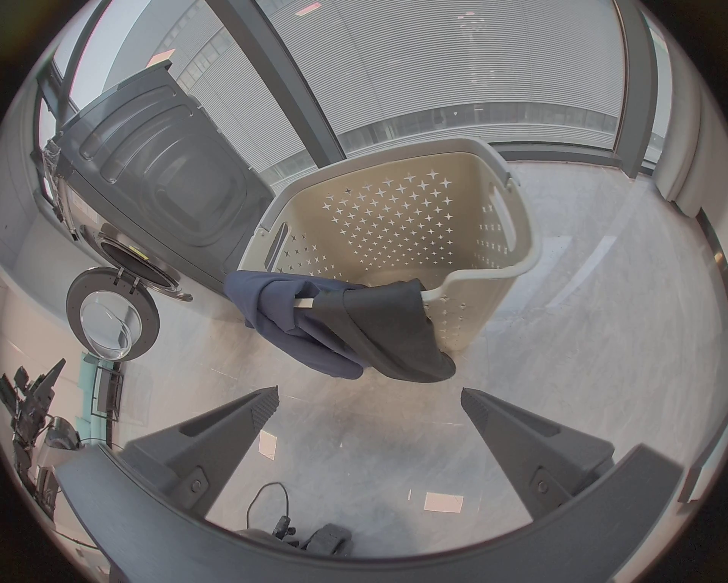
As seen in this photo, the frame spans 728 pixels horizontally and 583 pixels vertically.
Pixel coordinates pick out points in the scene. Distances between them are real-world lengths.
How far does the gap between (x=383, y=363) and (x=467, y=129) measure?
3.226 ft

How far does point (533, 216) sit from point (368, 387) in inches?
18.45

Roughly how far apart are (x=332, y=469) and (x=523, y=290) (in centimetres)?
66.6

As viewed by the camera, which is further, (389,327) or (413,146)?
(413,146)

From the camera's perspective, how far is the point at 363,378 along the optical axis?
18.74 inches

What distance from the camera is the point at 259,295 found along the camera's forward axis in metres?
0.215

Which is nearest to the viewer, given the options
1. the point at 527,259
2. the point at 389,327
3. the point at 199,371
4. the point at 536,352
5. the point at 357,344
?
the point at 527,259

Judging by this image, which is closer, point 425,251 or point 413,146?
point 413,146

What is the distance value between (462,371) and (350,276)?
392 millimetres

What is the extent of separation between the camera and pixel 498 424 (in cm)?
6.6

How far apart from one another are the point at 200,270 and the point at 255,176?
1.156 ft

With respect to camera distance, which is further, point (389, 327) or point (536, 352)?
point (536, 352)

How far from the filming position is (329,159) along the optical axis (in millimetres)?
723

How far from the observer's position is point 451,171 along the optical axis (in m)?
0.281

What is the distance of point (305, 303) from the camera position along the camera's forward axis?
0.229 meters

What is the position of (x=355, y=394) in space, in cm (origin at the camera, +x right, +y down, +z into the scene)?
(-2.2, 26.4, 46.2)

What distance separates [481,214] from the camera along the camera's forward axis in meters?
0.290

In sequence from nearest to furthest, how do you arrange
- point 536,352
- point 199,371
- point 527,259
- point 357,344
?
point 527,259
point 357,344
point 536,352
point 199,371

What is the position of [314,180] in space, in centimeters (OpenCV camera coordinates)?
(-9.6, -21.3, 34.3)

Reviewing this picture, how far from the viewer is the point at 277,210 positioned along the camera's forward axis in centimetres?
34.4

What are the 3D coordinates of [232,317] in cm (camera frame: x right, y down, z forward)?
(-49.9, 10.3, 65.8)

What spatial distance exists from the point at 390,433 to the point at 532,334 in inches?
15.94

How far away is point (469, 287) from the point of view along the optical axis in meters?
0.151
